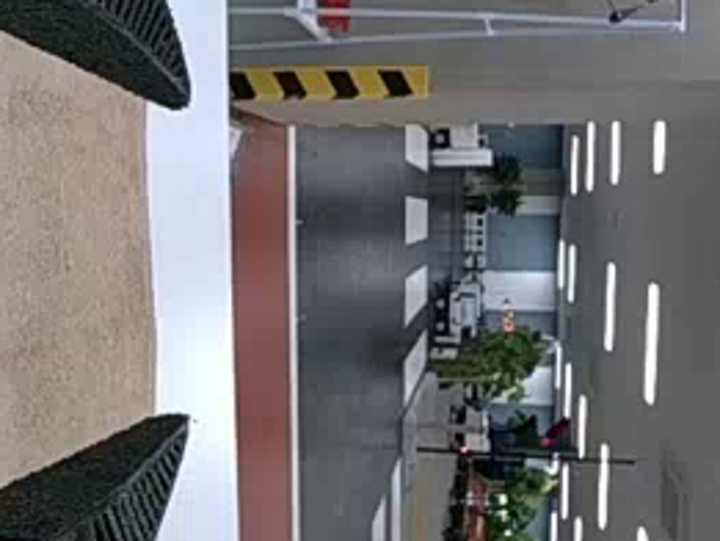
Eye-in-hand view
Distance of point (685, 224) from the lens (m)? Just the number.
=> 5.044
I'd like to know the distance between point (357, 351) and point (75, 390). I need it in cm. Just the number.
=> 444.3
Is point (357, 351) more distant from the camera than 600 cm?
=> no
